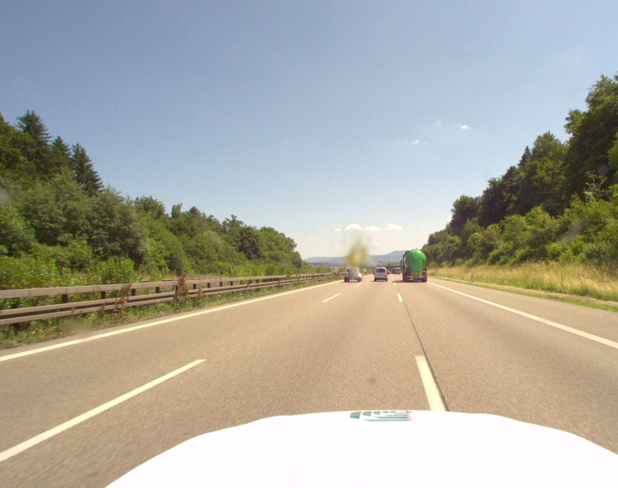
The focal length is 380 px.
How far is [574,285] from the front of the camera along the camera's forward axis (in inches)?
729

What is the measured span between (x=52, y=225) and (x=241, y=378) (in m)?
51.4

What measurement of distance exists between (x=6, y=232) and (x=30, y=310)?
4495cm

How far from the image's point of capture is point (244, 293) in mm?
21664

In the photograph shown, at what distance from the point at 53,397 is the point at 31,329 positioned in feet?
18.9

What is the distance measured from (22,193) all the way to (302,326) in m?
52.3

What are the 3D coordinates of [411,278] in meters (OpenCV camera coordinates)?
(12.06, 3.95, 42.47)

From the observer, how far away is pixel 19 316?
9633 millimetres

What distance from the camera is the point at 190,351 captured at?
755 cm

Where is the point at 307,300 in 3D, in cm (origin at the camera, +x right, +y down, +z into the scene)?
(10, 275, 1892)

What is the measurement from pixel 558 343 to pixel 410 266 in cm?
3730

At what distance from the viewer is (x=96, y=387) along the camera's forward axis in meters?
5.43

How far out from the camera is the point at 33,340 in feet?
30.5

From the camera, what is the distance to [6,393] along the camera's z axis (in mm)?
5463

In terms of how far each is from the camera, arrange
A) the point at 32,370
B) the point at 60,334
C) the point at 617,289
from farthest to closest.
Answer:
the point at 617,289 → the point at 60,334 → the point at 32,370

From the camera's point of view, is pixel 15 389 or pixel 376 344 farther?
pixel 376 344

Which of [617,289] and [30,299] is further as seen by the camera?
[617,289]

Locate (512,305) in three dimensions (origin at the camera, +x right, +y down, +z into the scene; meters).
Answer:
(7.98, 2.35, 13.62)

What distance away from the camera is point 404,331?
8.78 m

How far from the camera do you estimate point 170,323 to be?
11.6 m

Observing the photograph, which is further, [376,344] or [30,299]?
[30,299]

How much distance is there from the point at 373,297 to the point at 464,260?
5347 cm

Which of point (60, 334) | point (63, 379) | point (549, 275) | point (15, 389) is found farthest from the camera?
point (549, 275)
